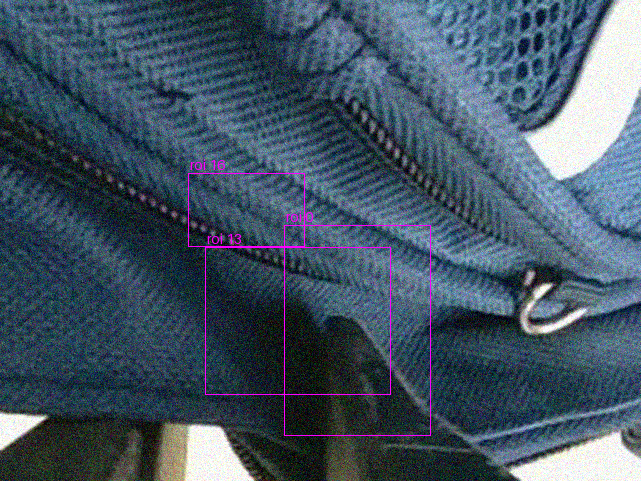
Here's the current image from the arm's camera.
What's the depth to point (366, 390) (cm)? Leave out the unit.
10.9
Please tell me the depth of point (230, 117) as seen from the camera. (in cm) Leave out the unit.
9.7
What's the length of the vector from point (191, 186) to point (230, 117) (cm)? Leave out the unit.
0.9
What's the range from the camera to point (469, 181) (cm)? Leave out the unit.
10.7
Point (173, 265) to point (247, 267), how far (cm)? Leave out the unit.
0.9
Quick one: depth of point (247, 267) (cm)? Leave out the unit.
11.6
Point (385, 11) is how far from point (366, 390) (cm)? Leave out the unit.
4.0
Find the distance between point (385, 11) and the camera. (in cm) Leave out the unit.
8.8
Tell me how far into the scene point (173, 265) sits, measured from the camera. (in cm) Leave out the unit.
11.0
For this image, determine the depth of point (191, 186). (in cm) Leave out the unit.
10.2
